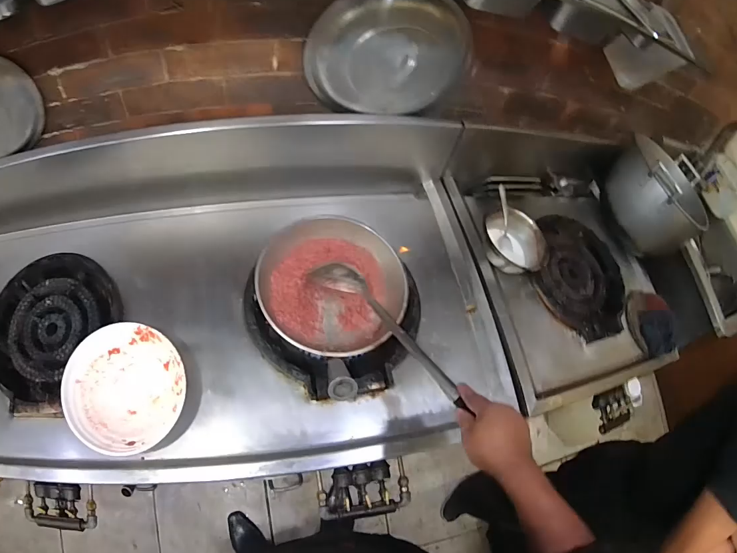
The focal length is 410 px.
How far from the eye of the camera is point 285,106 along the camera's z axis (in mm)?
773

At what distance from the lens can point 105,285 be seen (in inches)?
27.34

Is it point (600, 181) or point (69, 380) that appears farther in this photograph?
point (600, 181)

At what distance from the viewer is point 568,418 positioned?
146.8 cm

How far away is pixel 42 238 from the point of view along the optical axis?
68.7cm

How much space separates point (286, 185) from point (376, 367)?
1.449ft

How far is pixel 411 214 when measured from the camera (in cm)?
94.2

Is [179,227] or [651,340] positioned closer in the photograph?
[179,227]

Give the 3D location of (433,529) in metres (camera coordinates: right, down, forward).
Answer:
(0.260, 0.892, 1.250)

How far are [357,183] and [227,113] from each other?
1.149 feet

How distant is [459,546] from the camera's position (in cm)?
121.6

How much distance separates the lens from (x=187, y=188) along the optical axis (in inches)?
31.24

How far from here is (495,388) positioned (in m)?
0.753

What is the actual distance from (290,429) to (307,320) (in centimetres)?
20.4

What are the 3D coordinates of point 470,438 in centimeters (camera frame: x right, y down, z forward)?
(12.9, 19.6, 46.5)

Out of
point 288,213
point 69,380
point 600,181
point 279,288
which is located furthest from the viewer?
point 600,181

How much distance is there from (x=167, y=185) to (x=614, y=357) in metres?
1.099

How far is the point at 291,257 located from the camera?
75.8 centimetres

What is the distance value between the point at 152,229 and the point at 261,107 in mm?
338

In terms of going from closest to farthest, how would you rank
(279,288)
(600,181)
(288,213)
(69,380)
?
(69,380) < (279,288) < (288,213) < (600,181)

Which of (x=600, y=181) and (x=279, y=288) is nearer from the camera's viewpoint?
(x=279, y=288)

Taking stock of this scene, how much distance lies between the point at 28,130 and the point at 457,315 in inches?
38.76

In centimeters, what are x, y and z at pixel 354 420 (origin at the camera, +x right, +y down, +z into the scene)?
(-2.1, 24.9, 67.9)
